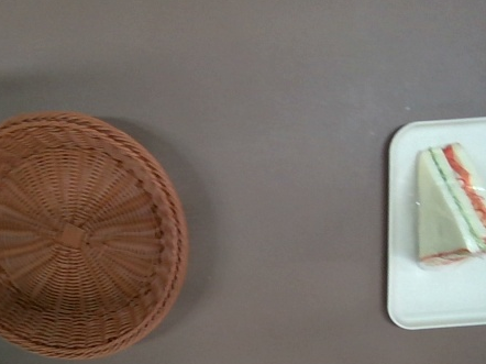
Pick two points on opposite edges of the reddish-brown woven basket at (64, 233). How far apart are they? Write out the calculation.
True size ≈ 29.2 cm
Opposite edges: (63, 112), (63, 357)
Size in pixels = 357 - 112 = 245 px
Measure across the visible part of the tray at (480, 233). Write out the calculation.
True size ≈ 26.5 cm
Opposite edges: (480, 118), (480, 323)
Size in pixels = 323 - 118 = 205 px
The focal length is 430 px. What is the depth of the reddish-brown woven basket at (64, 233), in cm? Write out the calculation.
Distance = focal length · true size / size in pixels = 430 · 29.2 / 245 = 51.2 cm
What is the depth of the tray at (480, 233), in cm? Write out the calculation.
Distance = focal length · true size / size in pixels = 430 · 26.5 / 205 = 55.6 cm
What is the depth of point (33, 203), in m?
0.528
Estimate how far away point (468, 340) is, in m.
0.573
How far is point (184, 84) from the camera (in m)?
0.507
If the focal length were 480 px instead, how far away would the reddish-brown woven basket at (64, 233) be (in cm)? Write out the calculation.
Distance = focal length · true size / size in pixels = 480 · 29.2 / 245 = 57.2 cm
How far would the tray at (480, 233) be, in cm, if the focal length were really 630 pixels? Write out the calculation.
Distance = focal length · true size / size in pixels = 630 · 26.5 / 205 = 81.4 cm
